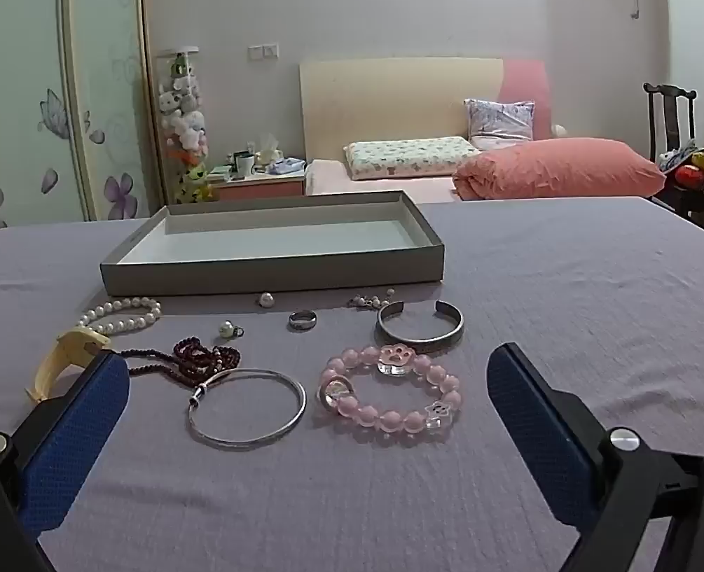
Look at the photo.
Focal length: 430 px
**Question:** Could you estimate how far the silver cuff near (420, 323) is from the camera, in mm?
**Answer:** 335

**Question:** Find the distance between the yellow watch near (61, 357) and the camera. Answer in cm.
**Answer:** 25.1

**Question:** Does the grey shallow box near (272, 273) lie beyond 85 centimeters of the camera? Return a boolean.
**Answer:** False

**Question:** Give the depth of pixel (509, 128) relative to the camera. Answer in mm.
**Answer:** 2214

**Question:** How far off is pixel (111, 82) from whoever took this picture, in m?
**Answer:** 1.679

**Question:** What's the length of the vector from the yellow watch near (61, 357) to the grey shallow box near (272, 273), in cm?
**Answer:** 19.5

